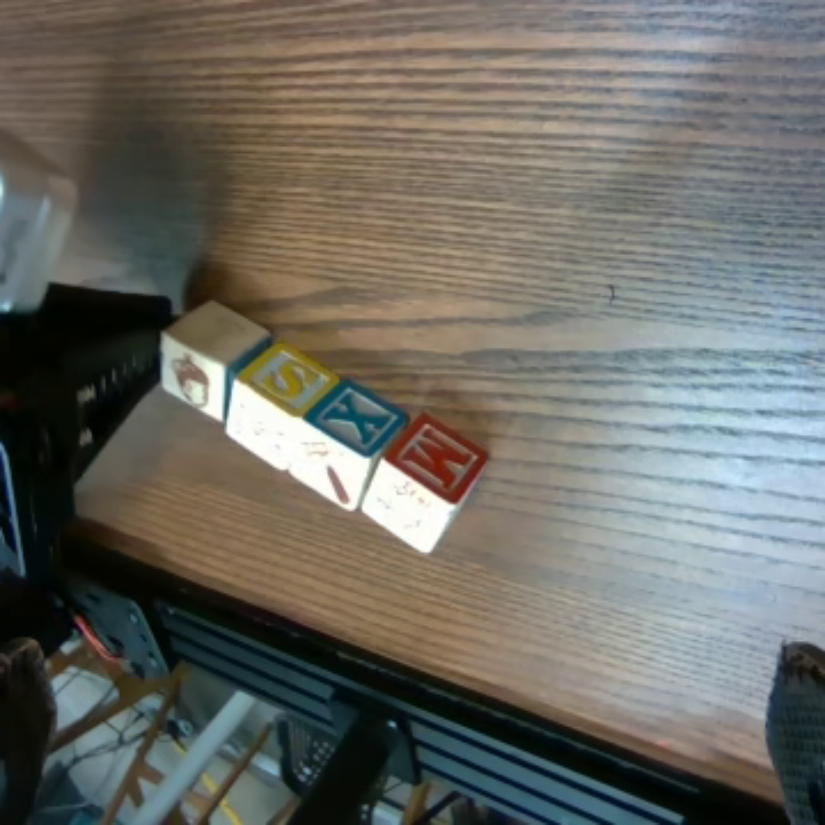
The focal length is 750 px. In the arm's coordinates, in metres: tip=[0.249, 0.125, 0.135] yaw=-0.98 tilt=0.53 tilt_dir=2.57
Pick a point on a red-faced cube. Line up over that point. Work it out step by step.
Red-faced cube: at (429, 468)
Where the gripper would land: (668, 258)
Error right in the image ≈ -0.058 m
Error up in the image ≈ -0.081 m
Image right, in the arm's axes = (cos(yaw), sin(yaw)) = (cos(-0.98), sin(-0.98)) = (0.557, -0.830)
Image up, in the arm's axes = (-sin(yaw), cos(yaw)) = (0.830, 0.557)
Move = error right × image right + error up × image up = -0.058 × (0.557, -0.830) + (-0.081) × (0.830, 0.557) = (-0.100, 0.003) m
New position = tip + move = (0.249, 0.125) + (-0.100, 0.003) = (0.149, 0.128) m
Length of the move = √((-0.100)² + 0.003²) = 0.100 m
Lined up before moving (within 0.02 m)? 0.100 ≥ 0.02, so no
